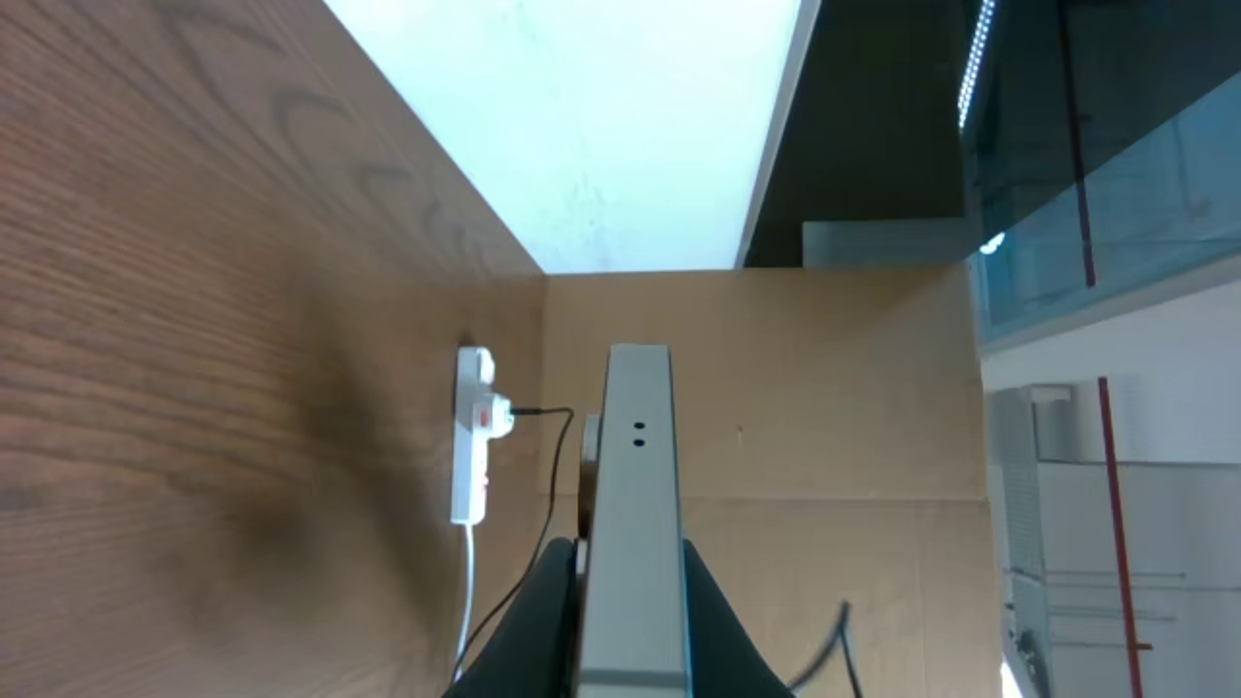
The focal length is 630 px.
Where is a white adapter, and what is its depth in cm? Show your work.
Position in the image: (485, 408)
Edge pixels: (479, 521), (486, 350)
Apparent size = sqrt((486 - 479)^2 + (521 - 350)^2) = 171 px
Physical size: about 20.2 cm
Distance from the camera = focal length * physical size / apparent size = 630 * 20.2 / 171 = 74.4 cm
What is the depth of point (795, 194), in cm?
101.4
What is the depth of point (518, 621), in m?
0.068
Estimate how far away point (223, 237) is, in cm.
36.3
